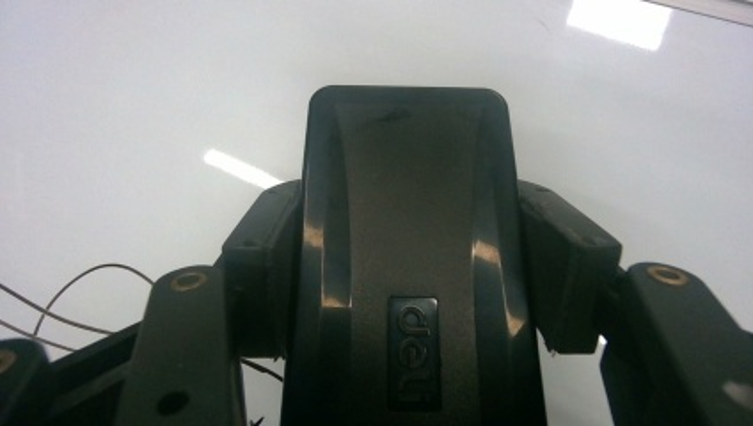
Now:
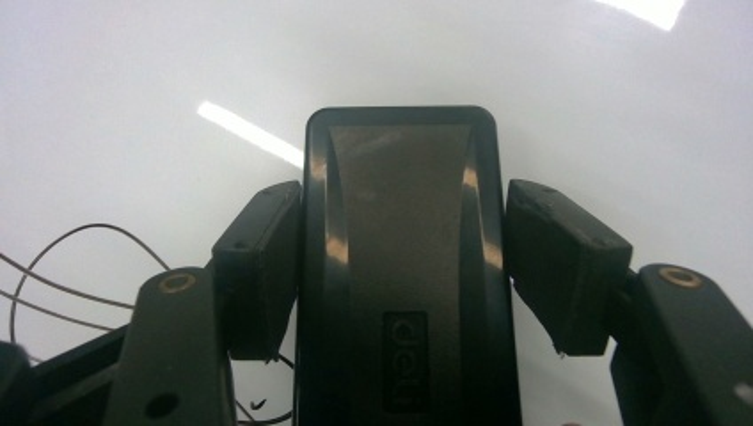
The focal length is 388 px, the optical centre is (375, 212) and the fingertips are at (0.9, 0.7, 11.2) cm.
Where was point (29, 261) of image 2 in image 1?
[46, 302]
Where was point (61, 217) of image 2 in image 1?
[75, 260]
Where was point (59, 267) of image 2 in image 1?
[75, 306]
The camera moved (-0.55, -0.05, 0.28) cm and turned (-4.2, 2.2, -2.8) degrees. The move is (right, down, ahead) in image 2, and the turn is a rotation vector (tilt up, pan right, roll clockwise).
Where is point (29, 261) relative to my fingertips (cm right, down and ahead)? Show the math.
In image 1: (46, 302)
Lens distortion: small
Corrected for the turn = (46, 302) rotated by (4.2, -2.2, 2.8) degrees = (21, 258)
Parallax in x = 21 - 29 = -8 px, too small to triangulate
Depth: about 12.9 cm
Right of the camera: about -11.7 cm
Down from the camera: about 1.7 cm
From the fingertips = (right, down, depth) - fingertips = (-11.7, 1.7, 12.9) - (0.9, 0.7, 11.2) = (-12.6, 1.0, 1.7) cm
Between the fingers? no
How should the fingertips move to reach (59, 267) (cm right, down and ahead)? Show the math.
In image 1: (75, 306)
Lens distortion: small
Corrected for the turn = (75, 306) rotated by (4.2, -2.2, 2.8) degrees = (51, 264)
Parallax in x = 51 - 59 = -8 px, too small to triangulate
Depth: about 12.8 cm
Right of the camera: about -10.6 cm
Down from the camera: about 1.8 cm
From the fingertips = (right, down, depth) - fingertips = (-10.6, 1.8, 12.8) - (0.9, 0.7, 11.2) = (-11.5, 1.1, 1.6) cm
Between the fingers? no
